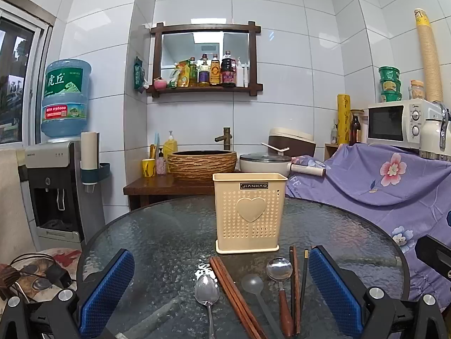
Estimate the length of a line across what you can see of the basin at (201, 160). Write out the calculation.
Physical size ≈ 35.9 cm
Opposite edges: (168, 165), (235, 165)
Size in pixels = 235 - 168 = 67 px
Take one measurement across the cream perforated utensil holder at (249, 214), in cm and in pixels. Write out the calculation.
Physical size ≈ 13.2 cm
Opposite edges: (216, 213), (282, 212)
Size in pixels = √((282 - 216)² + (213 - 212)²) = 66 px
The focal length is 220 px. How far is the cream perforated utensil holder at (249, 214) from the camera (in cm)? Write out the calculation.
Distance = focal length × physical size / size in pixels = 220 × 13.2 / 66 = 44.0 cm
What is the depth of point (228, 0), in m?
1.215
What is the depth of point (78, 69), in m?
0.759
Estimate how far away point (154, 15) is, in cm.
121.7
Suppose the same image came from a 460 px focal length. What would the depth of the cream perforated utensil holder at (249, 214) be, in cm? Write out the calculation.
Distance = focal length × physical size / size in pixels = 460 × 13.2 / 66 = 92.0 cm
